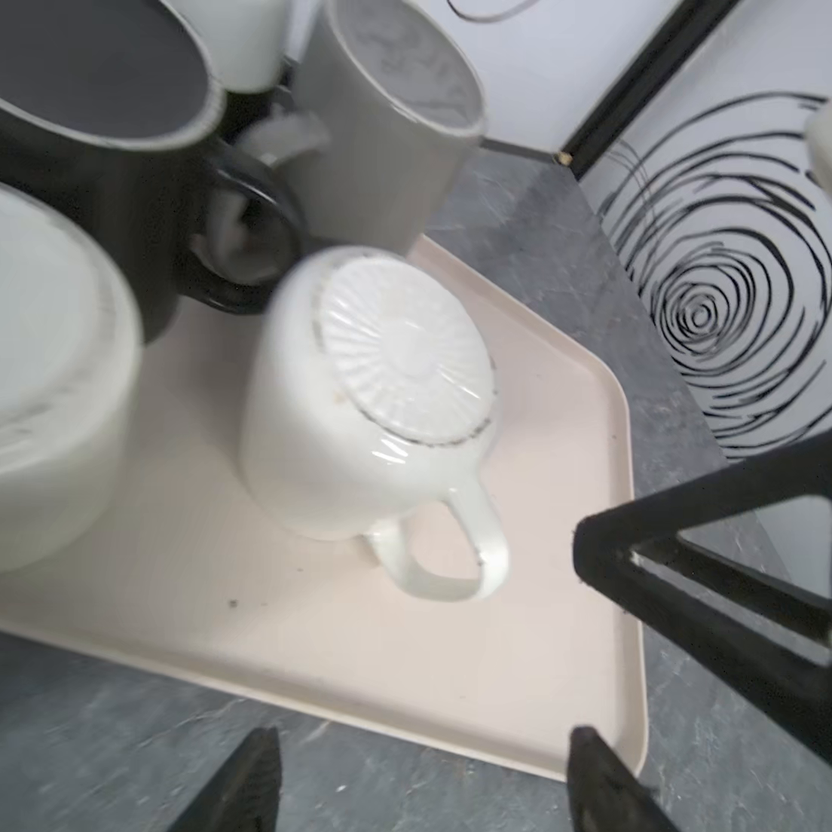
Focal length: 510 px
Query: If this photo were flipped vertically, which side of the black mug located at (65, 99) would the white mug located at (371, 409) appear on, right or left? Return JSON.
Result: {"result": "right"}
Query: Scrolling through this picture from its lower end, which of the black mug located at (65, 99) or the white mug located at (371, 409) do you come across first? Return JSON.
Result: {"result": "the white mug"}
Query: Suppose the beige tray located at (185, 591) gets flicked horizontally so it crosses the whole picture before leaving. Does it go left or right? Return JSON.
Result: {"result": "right"}
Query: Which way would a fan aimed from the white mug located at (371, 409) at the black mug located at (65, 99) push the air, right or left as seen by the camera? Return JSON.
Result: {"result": "left"}
